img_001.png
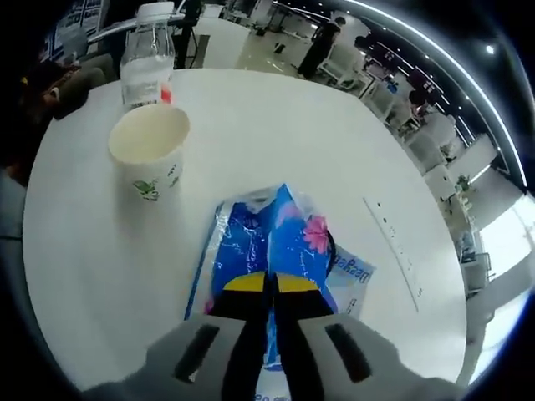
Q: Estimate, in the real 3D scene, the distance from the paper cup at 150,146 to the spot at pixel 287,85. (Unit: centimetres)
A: 45.8 cm
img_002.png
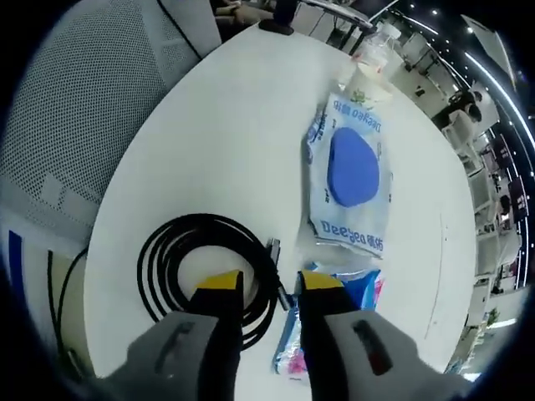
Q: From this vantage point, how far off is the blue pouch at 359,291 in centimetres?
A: 12.7 cm
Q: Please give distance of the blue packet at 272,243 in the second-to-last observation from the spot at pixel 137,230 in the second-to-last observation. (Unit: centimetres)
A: 13.3 cm
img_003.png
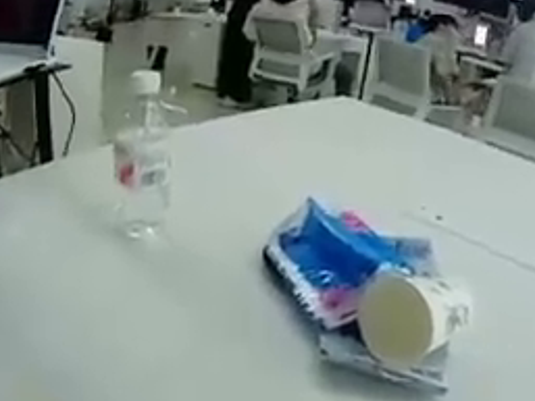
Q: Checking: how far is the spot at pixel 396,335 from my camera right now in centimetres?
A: 30.7 cm
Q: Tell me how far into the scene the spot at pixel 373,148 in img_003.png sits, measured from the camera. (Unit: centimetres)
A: 86.5 cm
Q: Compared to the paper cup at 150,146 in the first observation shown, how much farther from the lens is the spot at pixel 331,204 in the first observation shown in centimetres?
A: 14.5 cm
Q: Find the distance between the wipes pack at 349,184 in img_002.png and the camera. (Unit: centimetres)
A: 18.8 cm
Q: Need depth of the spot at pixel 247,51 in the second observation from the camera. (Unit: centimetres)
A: 25.7 cm
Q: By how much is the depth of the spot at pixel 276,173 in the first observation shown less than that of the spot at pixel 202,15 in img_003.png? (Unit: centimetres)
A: 426.4 cm
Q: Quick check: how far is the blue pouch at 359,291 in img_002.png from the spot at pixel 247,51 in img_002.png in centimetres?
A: 41.0 cm
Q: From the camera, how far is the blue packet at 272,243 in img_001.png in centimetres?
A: 12.3 cm
